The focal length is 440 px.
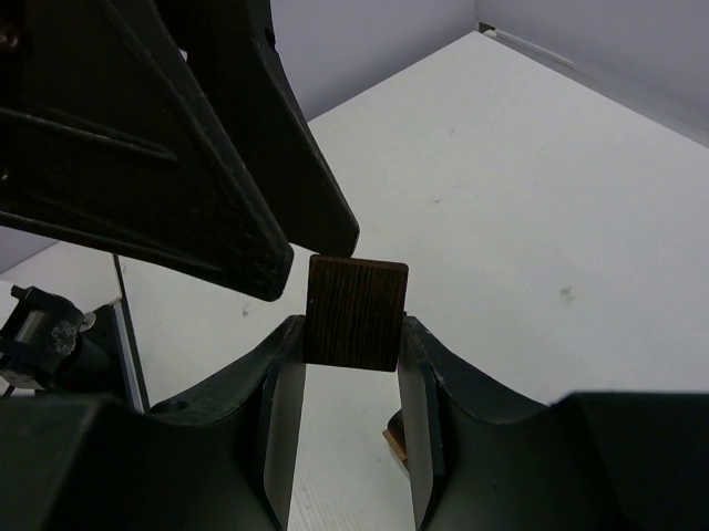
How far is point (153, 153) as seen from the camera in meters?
0.093

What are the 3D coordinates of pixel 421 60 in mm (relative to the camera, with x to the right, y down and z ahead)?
(126, -361, 769)

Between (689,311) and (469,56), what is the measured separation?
52.6 centimetres

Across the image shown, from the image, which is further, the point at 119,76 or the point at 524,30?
the point at 524,30

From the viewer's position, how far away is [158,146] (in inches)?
3.64

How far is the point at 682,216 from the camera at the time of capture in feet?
1.509

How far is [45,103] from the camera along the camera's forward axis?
9.7 cm

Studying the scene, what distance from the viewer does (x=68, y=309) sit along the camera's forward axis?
0.441 meters

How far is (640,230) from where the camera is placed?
1.514 feet

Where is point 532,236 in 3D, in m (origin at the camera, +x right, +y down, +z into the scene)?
(0.205, -0.031, 0.490)

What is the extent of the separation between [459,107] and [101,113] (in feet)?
2.084

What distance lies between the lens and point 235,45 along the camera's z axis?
13.8cm

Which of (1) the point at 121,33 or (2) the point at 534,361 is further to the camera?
(2) the point at 534,361

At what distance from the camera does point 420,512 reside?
0.096 metres

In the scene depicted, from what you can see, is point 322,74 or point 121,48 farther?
point 322,74

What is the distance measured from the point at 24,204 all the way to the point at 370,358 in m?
0.099

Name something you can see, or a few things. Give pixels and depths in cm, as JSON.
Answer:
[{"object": "dark block", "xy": [356, 312], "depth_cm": 13.1}]

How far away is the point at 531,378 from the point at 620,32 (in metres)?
0.488
